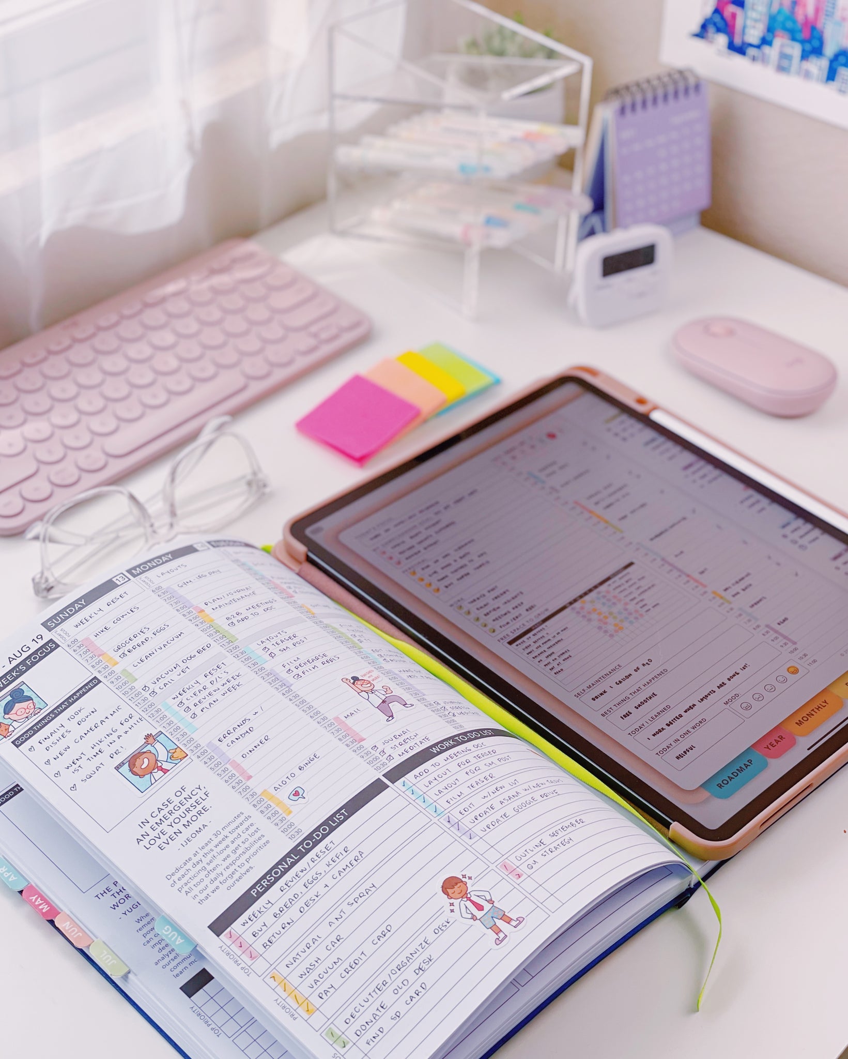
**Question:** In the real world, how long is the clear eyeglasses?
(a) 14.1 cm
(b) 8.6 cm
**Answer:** a

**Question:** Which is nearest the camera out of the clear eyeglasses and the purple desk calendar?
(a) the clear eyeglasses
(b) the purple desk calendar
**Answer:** a

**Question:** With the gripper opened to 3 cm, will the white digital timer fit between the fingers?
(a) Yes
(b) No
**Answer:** b

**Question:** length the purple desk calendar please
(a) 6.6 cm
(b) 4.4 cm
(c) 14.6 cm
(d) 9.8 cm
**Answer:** d

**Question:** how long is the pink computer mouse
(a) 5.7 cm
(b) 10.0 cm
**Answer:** b

